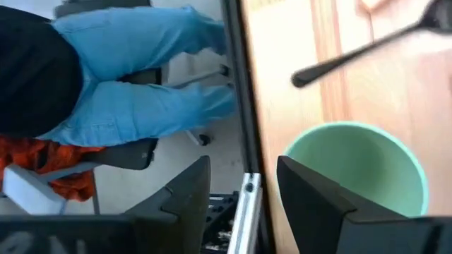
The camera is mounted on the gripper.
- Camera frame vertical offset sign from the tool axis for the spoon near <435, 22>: Up.
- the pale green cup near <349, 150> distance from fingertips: 82 mm.
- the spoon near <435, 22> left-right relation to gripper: Right.
